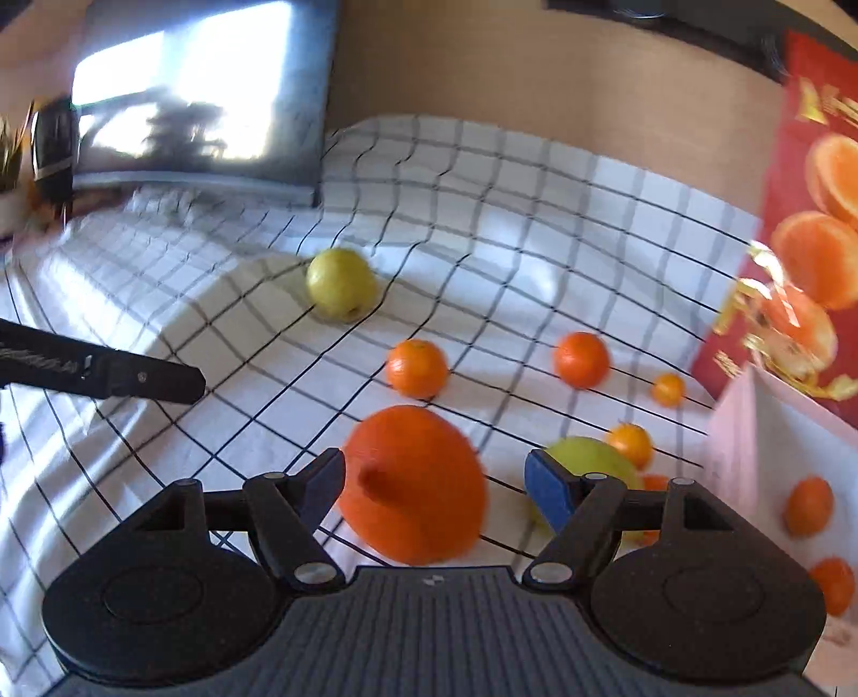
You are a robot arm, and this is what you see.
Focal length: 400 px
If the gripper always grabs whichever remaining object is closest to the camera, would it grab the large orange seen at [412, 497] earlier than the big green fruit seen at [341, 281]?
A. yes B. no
A
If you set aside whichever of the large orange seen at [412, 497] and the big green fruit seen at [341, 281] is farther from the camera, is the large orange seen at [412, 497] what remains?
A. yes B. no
A
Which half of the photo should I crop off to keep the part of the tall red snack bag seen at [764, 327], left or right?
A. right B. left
B
